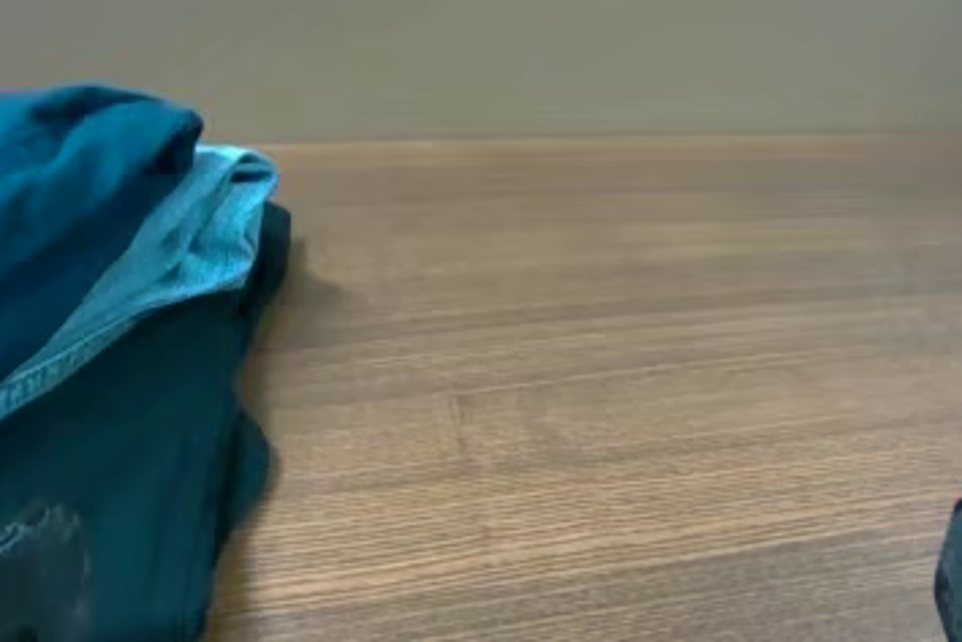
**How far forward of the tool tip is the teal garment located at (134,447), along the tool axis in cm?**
16.6 cm

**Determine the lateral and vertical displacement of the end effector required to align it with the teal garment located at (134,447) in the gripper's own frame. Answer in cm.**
Left 13.2 cm, down 12.6 cm

